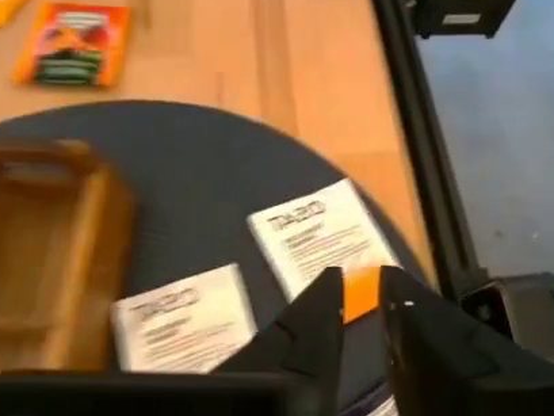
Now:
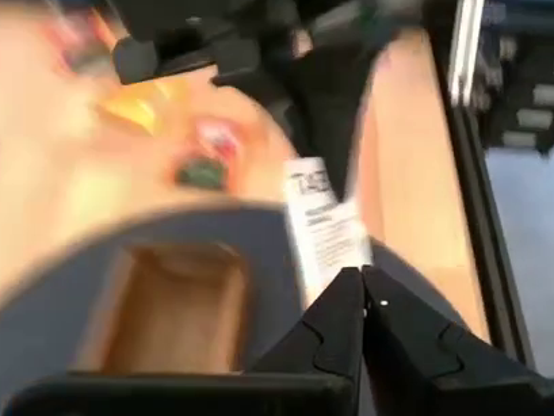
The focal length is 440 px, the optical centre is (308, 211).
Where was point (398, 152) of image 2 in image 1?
[309, 27]
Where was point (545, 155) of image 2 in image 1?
[490, 34]
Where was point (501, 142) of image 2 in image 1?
[440, 29]
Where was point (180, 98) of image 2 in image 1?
out of view
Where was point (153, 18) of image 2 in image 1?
out of view
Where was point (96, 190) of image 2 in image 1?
out of view
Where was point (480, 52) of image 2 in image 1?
out of view
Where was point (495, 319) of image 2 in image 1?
[424, 206]
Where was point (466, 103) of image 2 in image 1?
out of view
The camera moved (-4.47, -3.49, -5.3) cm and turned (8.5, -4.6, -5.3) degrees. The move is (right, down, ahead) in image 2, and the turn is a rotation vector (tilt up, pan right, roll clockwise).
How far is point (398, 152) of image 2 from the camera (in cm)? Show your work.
Match in image 1: (309, 27)
Lens distortion: small
Without the rotation = (309, 27) rotated by (-8.5, 4.6, 5.3) degrees = (357, 101)
Disparity in y = 101 - 152 = -51 px
Pixels from centre = 101 - 211 = -110 px
Depth = (focal length * move down - pixels from centre * move ahead) / disparity = (440 * (-3.49) - (-110) * (-5.3)) / (-51) = (-1535.6 - 583) / (-51) = -2118.6 / (-51) = 41.5 cm
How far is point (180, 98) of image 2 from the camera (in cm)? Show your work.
Match in image 1: out of view, so can't triangulate
Depth ~ 42.8 cm
